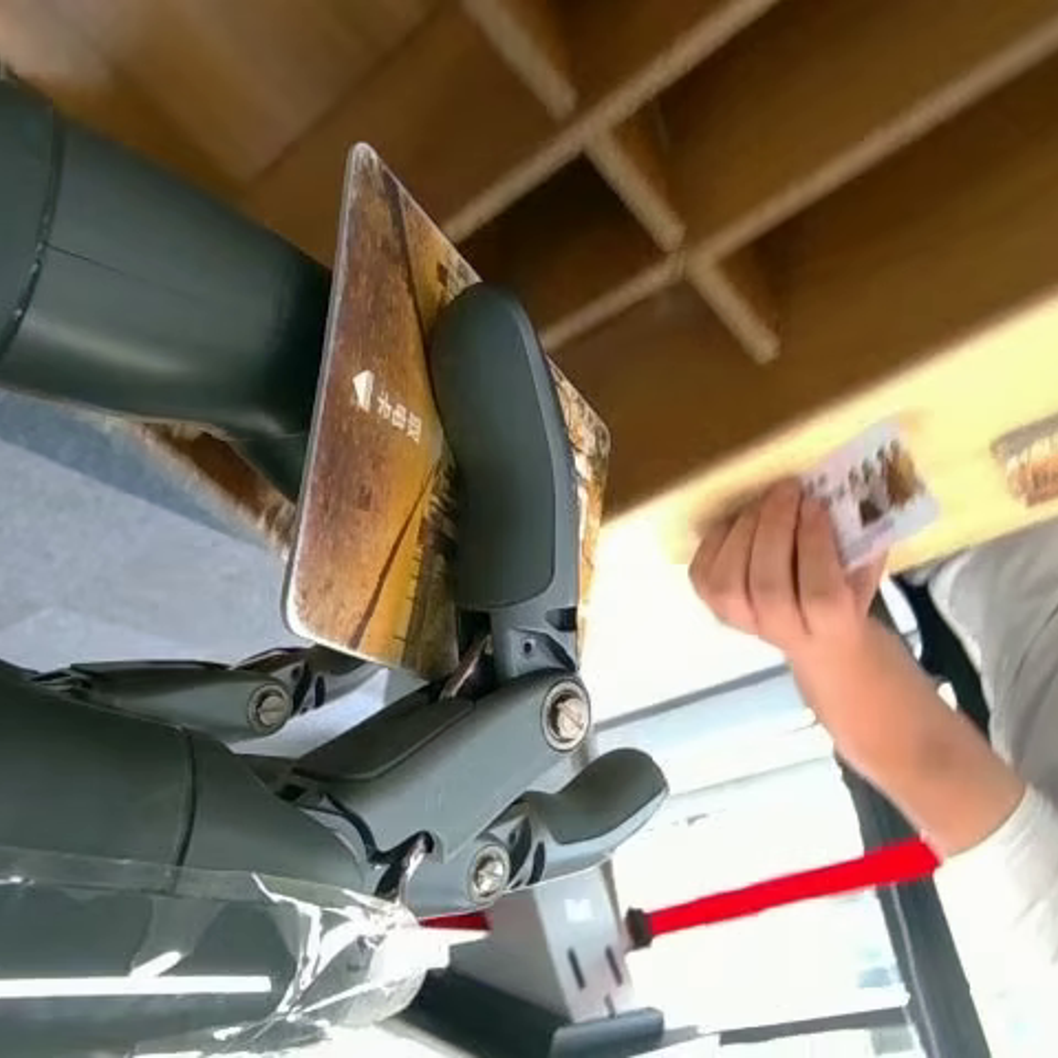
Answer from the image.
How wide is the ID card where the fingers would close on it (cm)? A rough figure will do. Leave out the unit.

5

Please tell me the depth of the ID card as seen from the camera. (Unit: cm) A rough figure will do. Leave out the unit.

45

